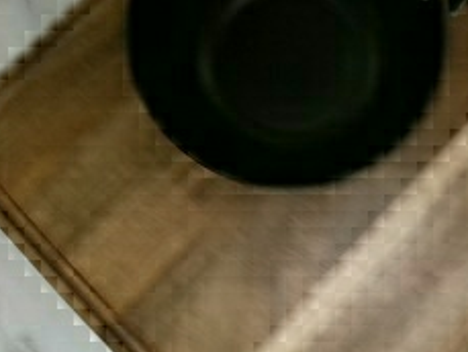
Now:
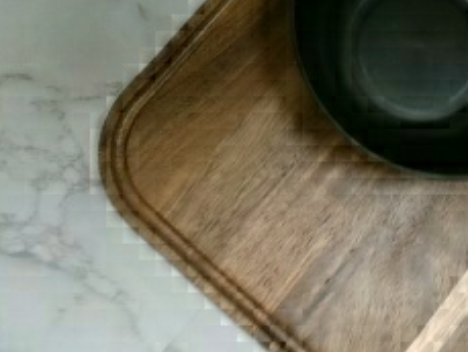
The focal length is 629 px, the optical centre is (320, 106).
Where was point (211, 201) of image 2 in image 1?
[68, 194]
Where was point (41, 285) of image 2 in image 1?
out of view
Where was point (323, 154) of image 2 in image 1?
[185, 156]
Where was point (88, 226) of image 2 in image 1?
out of view
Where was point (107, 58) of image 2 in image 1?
out of view
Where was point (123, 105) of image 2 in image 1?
out of view
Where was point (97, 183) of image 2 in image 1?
out of view
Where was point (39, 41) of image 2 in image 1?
out of view
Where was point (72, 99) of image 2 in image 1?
out of view
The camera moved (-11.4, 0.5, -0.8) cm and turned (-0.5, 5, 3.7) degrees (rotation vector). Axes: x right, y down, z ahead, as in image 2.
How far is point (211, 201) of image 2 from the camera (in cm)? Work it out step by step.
Match in image 1: (68, 194)
Lens distortion: small
Corrected for the turn = (68, 194) rotated by (0.5, -5, -3.7) degrees = (9, 210)
Shift in x = 9 - 211 = -202 px
Pixels from centre = 9 - 320 = -311 px
Depth = (focal length · move right - pixels from centre · move ahead) / shift = (629 · (-11.4) - (-311) · (-0.8)) / (-202) = (-7170.6 - 248.8) / (-202) = -7419.4 / (-202) = 36.7 cm
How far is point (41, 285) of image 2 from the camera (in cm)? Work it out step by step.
Match in image 1: out of view, so can't triangulate
Depth by eye ≈ 36.8 cm
